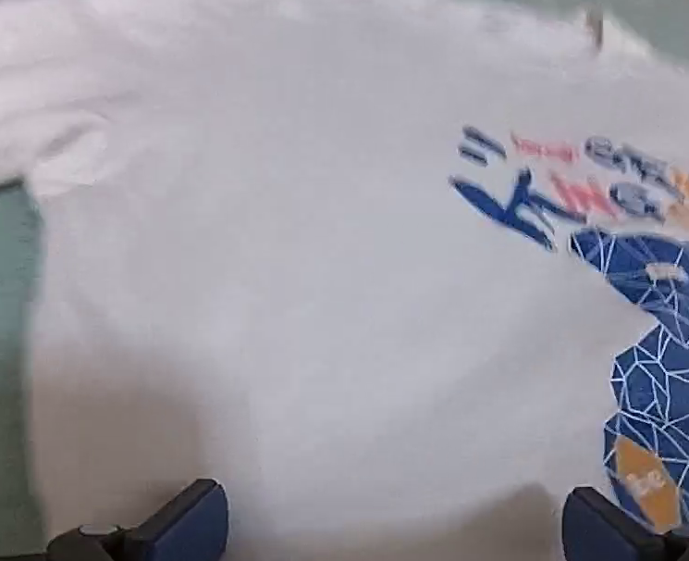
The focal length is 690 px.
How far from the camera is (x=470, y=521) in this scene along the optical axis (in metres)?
0.152

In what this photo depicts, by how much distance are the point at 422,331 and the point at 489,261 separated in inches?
1.60

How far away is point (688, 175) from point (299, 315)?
21.0cm

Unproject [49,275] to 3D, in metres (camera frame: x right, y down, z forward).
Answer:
(-0.077, -0.002, 0.168)

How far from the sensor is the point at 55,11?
0.258m

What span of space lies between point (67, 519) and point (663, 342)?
18.2 centimetres

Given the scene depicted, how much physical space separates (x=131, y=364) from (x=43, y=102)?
4.27 inches

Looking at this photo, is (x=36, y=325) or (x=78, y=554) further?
(x=36, y=325)

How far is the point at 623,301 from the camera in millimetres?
216

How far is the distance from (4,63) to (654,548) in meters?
0.257

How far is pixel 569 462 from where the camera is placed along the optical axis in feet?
0.554

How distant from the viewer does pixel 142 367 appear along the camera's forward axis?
0.160 metres

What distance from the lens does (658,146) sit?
29.8 cm

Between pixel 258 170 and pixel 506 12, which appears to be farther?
pixel 506 12

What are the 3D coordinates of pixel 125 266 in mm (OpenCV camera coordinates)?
(-59, -4, 179)

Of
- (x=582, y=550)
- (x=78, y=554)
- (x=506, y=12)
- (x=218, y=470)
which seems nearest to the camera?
(x=78, y=554)

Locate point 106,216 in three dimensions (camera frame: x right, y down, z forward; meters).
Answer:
(-0.067, -0.019, 0.188)

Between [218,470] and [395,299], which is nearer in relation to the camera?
[218,470]

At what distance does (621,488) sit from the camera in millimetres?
167

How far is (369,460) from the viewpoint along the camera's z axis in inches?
6.22

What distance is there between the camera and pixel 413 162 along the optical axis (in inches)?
9.41

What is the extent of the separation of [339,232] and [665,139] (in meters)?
0.193

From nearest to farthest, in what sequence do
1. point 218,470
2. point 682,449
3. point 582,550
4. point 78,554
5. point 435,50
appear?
point 78,554 → point 582,550 → point 218,470 → point 682,449 → point 435,50
